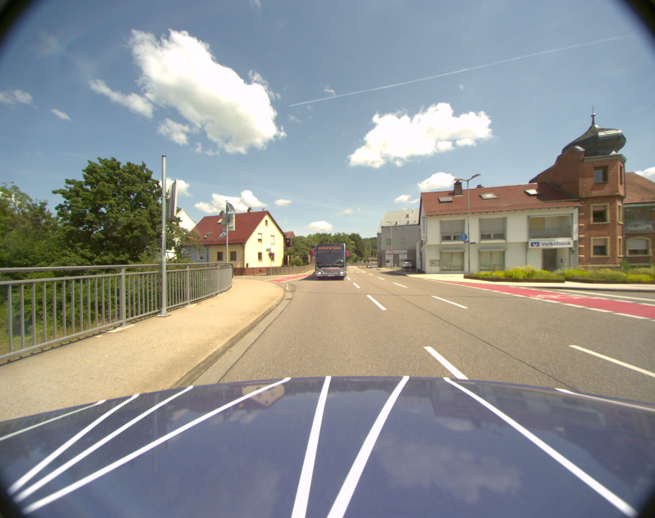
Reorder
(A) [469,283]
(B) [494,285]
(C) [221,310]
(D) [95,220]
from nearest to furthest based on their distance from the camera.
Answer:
(C) [221,310] → (B) [494,285] → (A) [469,283] → (D) [95,220]

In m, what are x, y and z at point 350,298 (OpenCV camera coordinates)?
(0.97, 1.62, 10.27)

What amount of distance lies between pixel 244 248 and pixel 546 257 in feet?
108

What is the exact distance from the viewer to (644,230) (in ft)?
64.9

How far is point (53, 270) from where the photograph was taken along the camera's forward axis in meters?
20.8

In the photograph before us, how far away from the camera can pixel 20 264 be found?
20.6 metres

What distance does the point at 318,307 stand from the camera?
8.14 m

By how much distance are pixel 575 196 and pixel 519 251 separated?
20.3ft

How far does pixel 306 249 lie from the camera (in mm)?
35532

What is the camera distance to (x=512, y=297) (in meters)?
9.63

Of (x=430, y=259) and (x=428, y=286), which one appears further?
(x=430, y=259)

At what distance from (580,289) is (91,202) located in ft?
105

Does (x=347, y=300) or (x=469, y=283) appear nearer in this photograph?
(x=347, y=300)

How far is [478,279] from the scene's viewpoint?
16581 millimetres

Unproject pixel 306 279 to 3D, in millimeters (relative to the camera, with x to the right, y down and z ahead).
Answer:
(-2084, 1645, 21530)

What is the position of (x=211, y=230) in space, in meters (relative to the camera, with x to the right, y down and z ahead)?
(-17.53, -4.69, 34.36)

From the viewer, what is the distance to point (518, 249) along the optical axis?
2149cm

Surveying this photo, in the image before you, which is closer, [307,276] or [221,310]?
[221,310]

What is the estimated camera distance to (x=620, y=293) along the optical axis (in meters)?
10.1

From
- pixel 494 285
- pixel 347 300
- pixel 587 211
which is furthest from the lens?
pixel 587 211

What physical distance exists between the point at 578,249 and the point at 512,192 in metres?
7.72

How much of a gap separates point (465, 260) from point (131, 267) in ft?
100

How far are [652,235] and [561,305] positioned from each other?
23367mm
